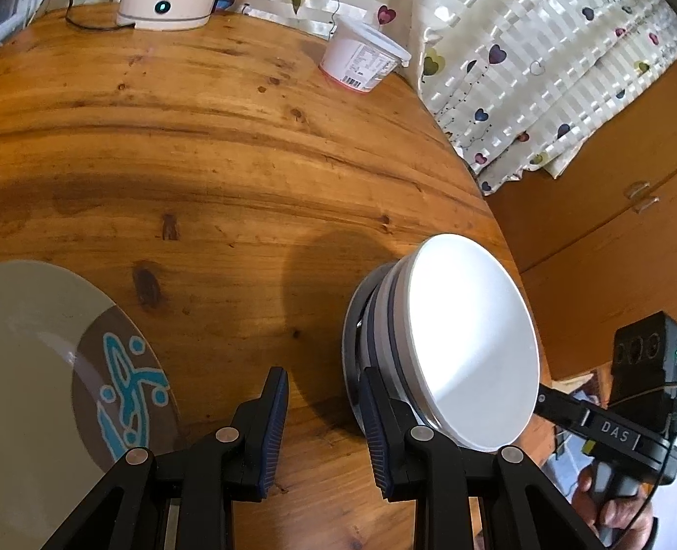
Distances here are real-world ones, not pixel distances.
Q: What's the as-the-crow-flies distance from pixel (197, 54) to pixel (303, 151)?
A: 19 cm
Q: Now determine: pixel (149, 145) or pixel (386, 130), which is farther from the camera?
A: pixel (386, 130)
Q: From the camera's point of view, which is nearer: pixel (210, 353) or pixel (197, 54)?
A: pixel (210, 353)
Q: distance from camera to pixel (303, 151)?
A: 25 cm
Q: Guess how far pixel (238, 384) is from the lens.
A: 14 cm
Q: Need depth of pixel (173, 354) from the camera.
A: 13 cm
